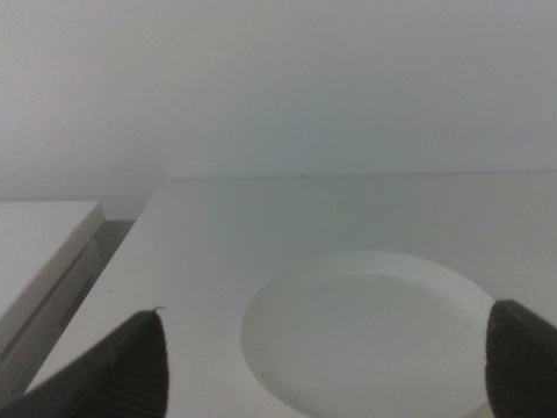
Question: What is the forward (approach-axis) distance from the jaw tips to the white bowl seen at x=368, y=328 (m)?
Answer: 0.223 m.

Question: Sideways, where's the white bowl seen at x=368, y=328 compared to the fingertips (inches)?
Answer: 1.5 in to the right, roughly.

